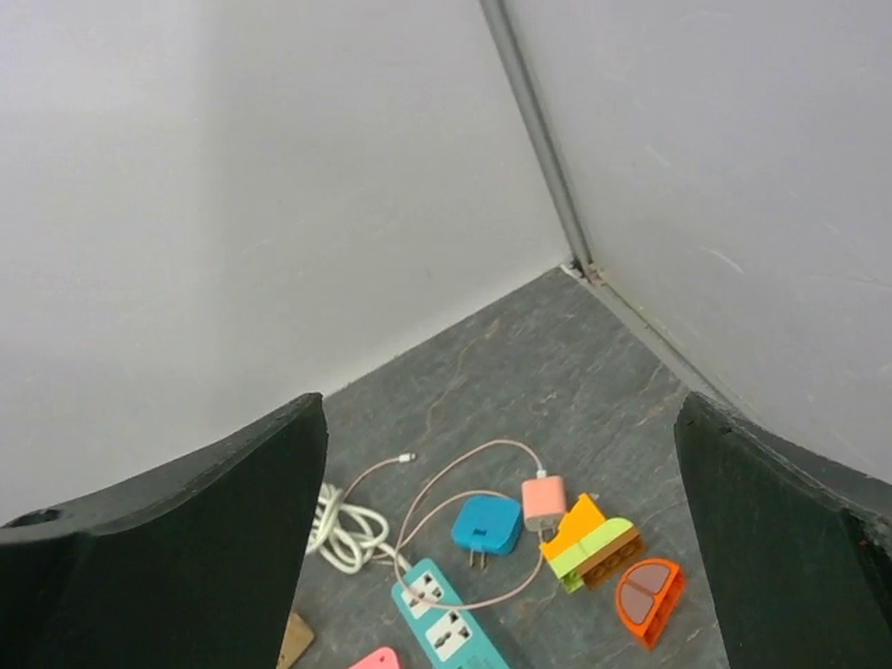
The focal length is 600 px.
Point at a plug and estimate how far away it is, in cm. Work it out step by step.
Pixel: (487, 526)
Edge pixels: (482, 565), (491, 497)
Size in pixels = sqrt((491 - 482)**2 + (565 - 497)**2) = 69 px
Physical size ~ 6.5 cm
Depth = focal length * physical size / size in pixels = 600 * 6.5 / 69 = 56.5 cm
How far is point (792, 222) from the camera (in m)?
0.398
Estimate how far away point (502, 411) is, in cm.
71.8
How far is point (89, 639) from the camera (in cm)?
6.5
